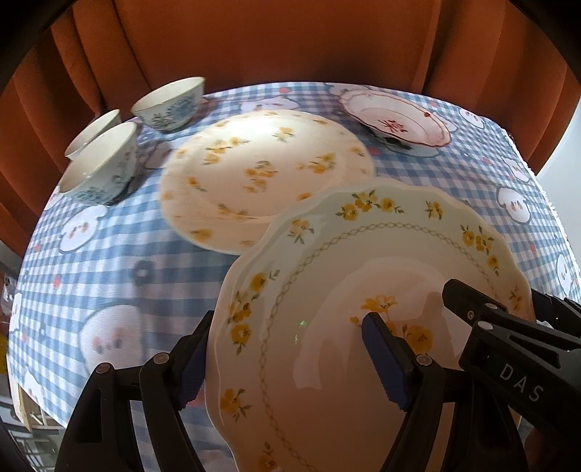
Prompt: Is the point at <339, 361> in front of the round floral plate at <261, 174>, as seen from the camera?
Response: yes

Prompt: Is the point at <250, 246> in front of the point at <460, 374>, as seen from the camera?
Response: no

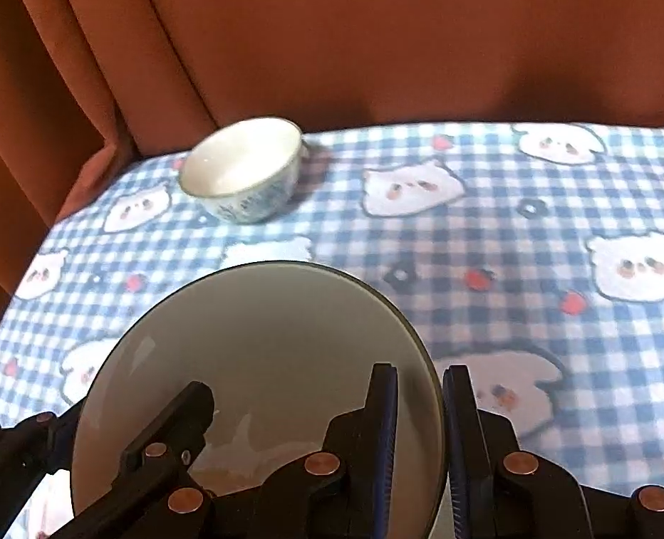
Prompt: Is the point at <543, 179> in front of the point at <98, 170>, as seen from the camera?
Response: yes

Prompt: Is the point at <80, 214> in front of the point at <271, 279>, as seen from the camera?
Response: no

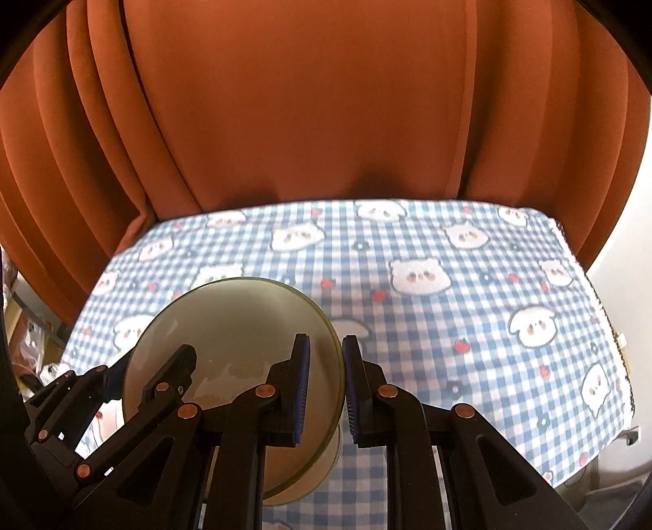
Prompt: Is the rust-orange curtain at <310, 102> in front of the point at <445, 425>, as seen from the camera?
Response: no

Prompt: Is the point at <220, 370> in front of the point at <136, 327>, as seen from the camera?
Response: yes

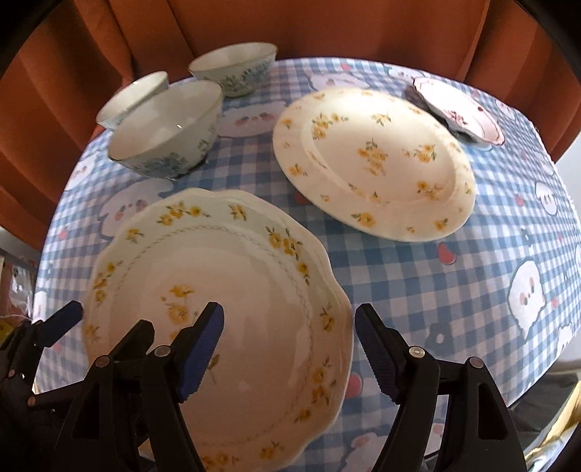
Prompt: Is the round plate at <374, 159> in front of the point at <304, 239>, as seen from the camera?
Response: no

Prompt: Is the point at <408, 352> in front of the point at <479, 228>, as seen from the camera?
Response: yes

